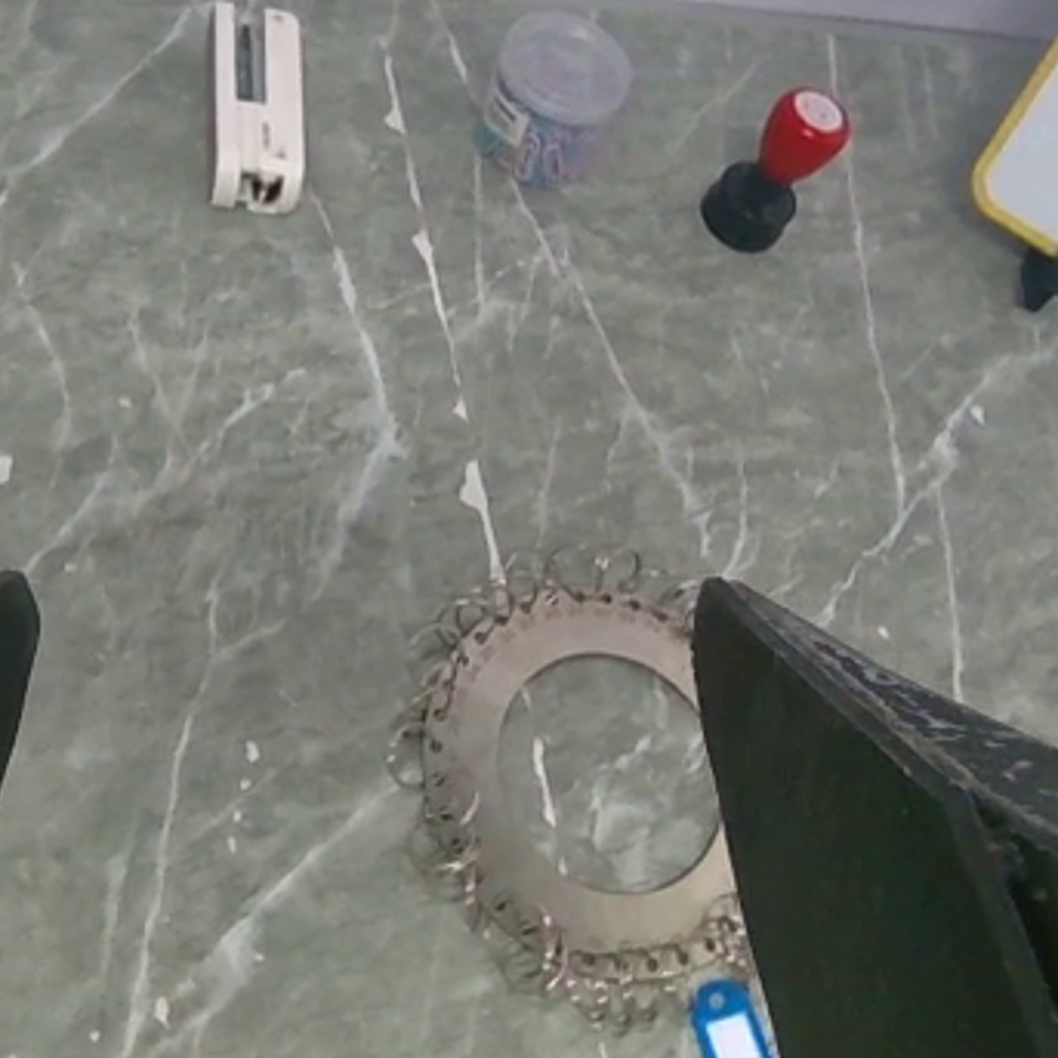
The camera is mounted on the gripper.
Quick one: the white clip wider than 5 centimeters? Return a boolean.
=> false
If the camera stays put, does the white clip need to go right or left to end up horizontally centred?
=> right
